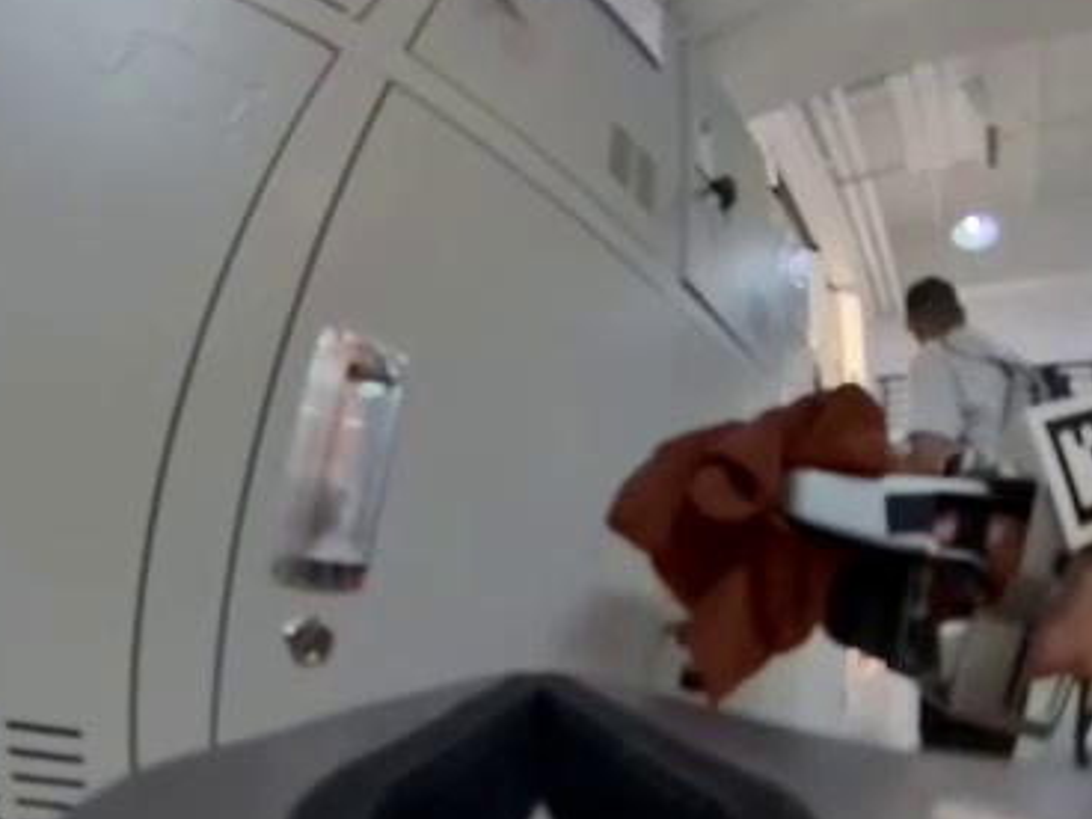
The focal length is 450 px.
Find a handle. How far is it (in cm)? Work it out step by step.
Pixel: (342, 458)
Opposite edges: (288, 451), (390, 472)
Apparent size = √((390 - 288)² + (472 - 451)²) = 104 px
True size ≈ 4.5 cm
Distance = focal length × true size / apparent size = 450 × 4.5 / 104 = 19.5 cm
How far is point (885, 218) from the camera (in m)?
4.568
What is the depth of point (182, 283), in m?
0.138
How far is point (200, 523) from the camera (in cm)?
14.3
